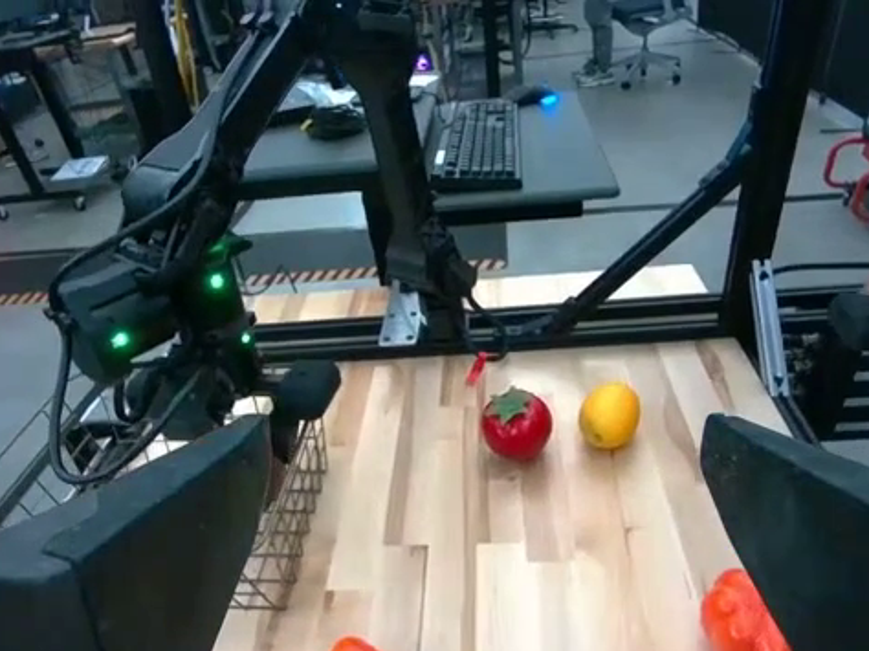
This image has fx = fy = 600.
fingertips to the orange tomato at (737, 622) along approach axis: 8.4in
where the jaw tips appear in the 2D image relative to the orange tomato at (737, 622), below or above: Above
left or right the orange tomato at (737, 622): Right
